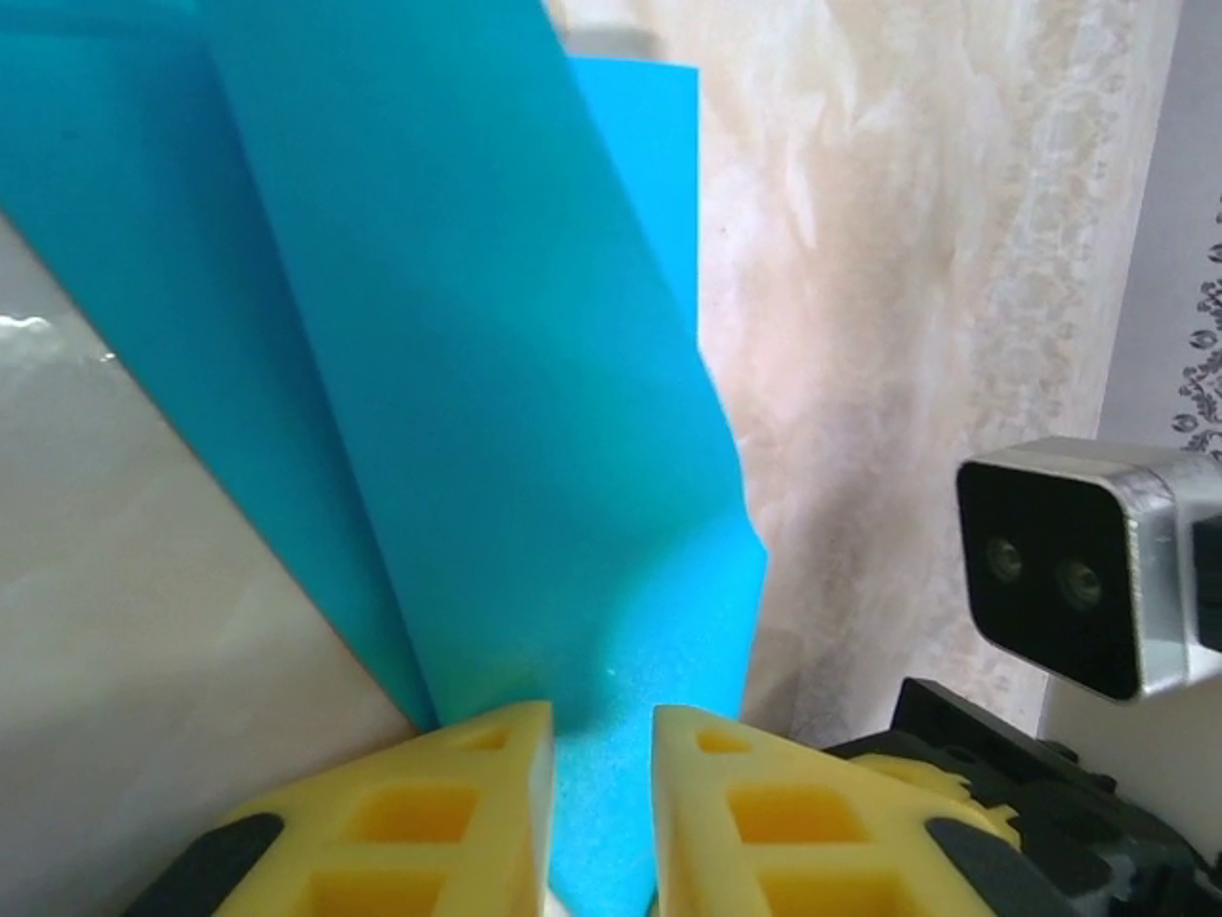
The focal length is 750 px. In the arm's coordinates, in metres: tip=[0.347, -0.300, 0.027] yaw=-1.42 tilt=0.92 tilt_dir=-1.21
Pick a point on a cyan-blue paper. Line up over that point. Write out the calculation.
Cyan-blue paper: at (489, 253)
Going straight down, the gripper lands at: (569, 721)
Gap right in the picture ≈ -0.010 m
Gap up in the picture ≈ 0.058 m
Picture right, in the arm's axes = (cos(yaw), sin(yaw)) = (cos(-1.42), sin(-1.42)) = (0.150, -0.989)
Picture up, in the arm's axes = (-sin(yaw), cos(yaw)) = (0.989, 0.150)
Move = gap right * picture right + gap up * picture up = -0.010 * (0.150, -0.989) + 0.058 * (0.989, 0.150) = (0.056, 0.019) m
Target = tip + move = (0.347, -0.300) + (0.056, 0.019) = (0.403, -0.281) m
Length of the move = sqrt(0.056^2 + 0.019^2) = 0.059 m
Lined up before moving (within 0.02 m)? 0.059 >= 0.02, so no
